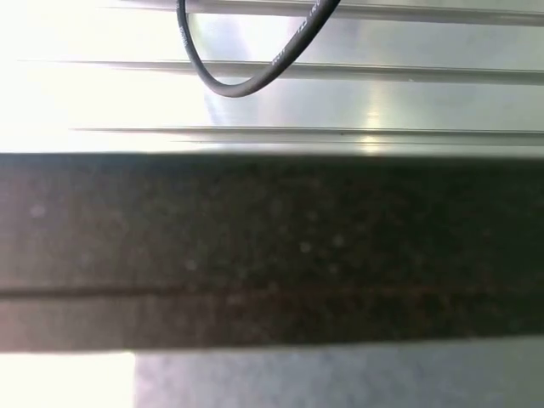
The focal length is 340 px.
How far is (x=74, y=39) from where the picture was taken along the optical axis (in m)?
0.197

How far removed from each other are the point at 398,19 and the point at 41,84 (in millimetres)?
227

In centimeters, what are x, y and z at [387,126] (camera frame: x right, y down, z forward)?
(7.6, -5.5, 21.9)

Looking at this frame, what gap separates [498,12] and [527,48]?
0.102 ft

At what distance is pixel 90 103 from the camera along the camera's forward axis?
0.202 metres

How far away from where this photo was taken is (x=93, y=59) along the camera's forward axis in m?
0.199

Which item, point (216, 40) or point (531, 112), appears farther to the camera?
point (531, 112)

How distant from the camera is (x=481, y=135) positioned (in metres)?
0.223

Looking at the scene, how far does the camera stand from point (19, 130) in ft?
0.648

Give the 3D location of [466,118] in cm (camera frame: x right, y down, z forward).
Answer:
(13.1, -6.2, 22.4)

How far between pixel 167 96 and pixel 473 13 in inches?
8.20

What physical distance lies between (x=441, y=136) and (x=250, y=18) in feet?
0.473

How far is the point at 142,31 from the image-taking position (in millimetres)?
200

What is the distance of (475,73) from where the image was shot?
224mm

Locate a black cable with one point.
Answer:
(246, 87)

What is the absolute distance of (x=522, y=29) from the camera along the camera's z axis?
0.226 m

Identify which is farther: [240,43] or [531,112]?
[531,112]
